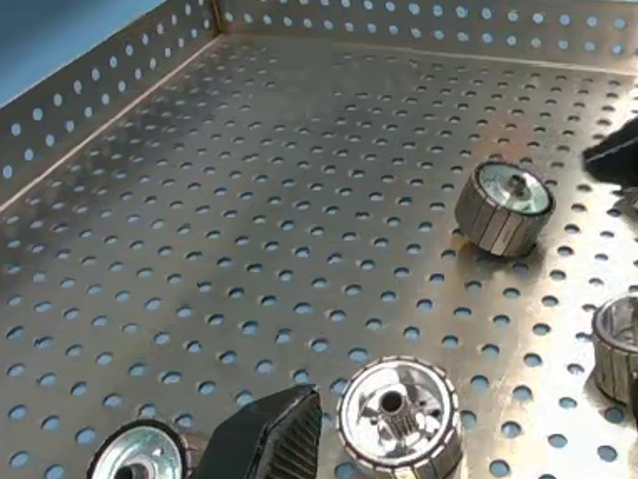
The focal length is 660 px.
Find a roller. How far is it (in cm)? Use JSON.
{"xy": [401, 424], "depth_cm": 20.4}
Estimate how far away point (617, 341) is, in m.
0.210
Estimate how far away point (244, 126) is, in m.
0.360
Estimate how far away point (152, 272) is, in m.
0.285
